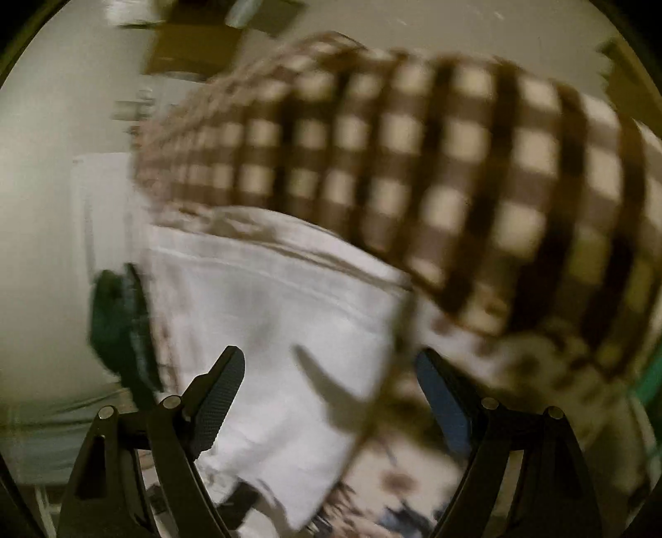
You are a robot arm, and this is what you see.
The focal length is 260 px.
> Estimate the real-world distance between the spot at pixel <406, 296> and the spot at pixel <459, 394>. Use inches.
It's about 1.9in.
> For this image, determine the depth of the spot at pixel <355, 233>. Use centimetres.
About 12.3cm.
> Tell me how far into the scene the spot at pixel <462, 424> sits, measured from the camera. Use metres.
It's roughly 0.067m from the lens.
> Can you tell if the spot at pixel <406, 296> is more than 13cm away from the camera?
no
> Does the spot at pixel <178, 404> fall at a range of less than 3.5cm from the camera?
no
